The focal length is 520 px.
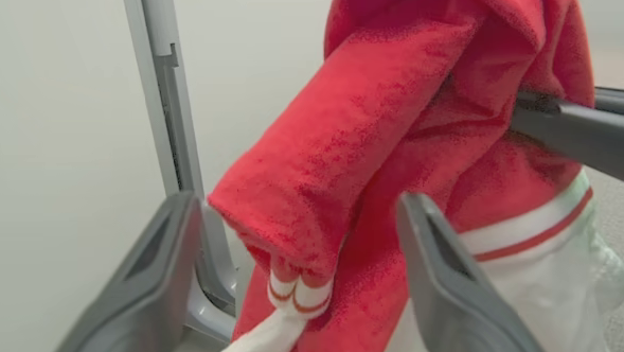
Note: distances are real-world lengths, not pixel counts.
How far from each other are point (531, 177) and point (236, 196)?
3.97 inches

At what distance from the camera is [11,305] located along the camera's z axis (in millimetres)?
628

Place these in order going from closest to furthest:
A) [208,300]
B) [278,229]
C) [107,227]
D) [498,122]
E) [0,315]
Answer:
[278,229]
[498,122]
[0,315]
[107,227]
[208,300]

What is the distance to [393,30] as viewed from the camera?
0.140 m

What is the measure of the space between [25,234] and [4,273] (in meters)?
0.050

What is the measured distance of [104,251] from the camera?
0.720m

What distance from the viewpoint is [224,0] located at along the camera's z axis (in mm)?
791

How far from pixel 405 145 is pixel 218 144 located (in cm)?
72.1

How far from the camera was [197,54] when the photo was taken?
0.777 metres

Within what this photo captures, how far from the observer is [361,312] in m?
0.165

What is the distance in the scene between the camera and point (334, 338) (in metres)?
0.167

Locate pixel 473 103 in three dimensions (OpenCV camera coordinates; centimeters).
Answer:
(4.9, -2.2, 15.6)

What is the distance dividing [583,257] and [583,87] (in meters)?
0.061

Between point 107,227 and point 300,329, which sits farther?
point 107,227

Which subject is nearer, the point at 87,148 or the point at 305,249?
the point at 305,249

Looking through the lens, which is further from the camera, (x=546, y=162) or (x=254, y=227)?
(x=546, y=162)

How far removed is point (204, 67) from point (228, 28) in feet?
0.245

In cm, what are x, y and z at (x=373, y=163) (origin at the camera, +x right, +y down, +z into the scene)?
(1.7, -0.3, 14.1)

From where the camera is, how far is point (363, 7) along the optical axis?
0.476ft

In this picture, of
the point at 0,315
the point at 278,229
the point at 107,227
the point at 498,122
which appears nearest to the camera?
the point at 278,229

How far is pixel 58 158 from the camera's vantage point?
0.641 m

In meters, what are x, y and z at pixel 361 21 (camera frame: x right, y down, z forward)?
(0.014, -0.044, 0.148)

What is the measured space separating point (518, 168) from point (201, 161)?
2.319 feet
